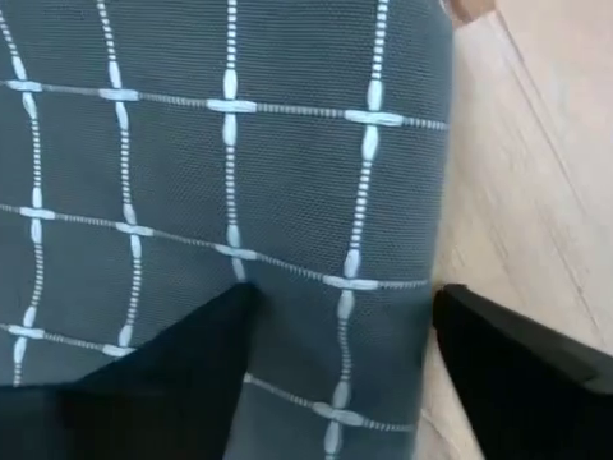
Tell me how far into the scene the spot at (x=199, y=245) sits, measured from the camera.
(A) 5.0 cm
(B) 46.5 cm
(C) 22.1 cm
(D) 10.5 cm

D

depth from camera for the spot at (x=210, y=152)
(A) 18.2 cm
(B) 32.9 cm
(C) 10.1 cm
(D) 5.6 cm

C

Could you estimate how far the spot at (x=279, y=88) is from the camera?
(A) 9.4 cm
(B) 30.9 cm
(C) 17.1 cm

A

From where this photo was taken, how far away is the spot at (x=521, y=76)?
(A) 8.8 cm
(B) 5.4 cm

A

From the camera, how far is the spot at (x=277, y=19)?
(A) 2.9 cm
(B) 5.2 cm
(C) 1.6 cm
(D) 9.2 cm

D

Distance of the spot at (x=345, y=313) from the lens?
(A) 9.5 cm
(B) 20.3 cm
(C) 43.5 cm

A

